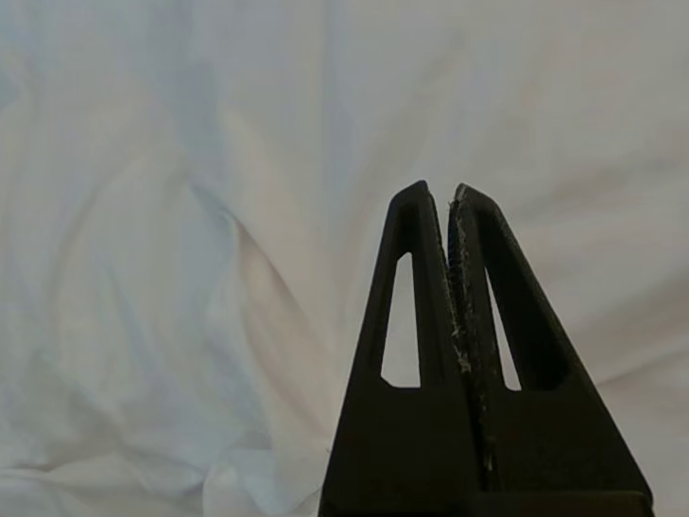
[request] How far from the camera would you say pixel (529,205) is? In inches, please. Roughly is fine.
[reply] 11 inches.
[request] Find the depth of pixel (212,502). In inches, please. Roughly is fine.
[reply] 14 inches.
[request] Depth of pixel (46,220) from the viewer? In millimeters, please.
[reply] 456 millimeters.
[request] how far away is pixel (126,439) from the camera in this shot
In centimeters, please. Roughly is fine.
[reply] 43 centimeters.
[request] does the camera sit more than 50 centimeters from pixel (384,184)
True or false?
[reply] False.
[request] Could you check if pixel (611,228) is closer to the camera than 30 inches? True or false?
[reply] True.
